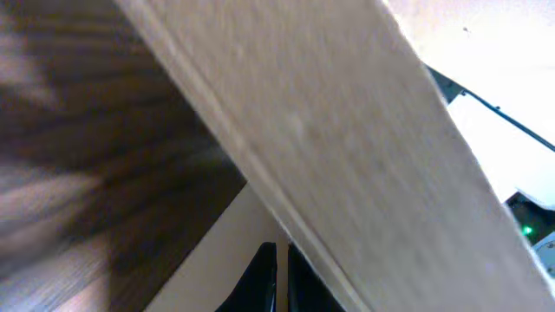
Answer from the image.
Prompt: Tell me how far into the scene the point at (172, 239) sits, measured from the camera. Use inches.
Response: Around 5.4 in.

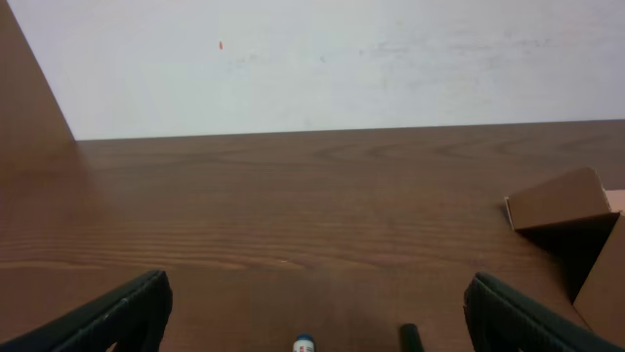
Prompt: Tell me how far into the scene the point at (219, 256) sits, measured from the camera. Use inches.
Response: Around 13.7 in.

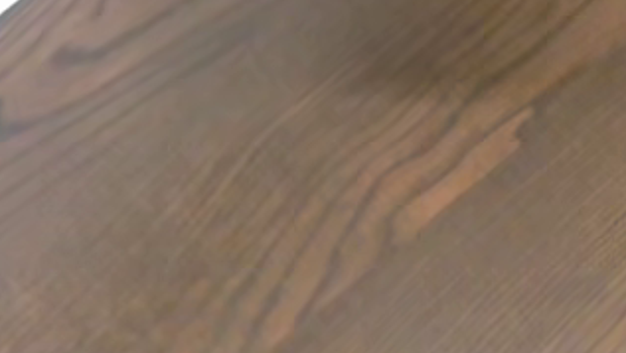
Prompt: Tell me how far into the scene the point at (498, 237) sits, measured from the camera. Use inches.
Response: Around 15.0 in.

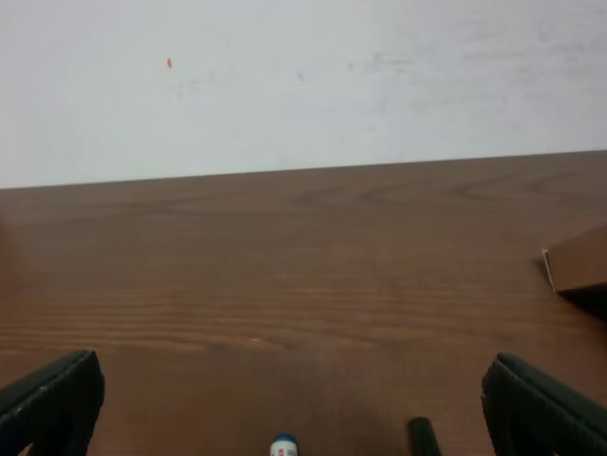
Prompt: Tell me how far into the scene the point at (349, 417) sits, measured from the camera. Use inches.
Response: Around 10.5 in.

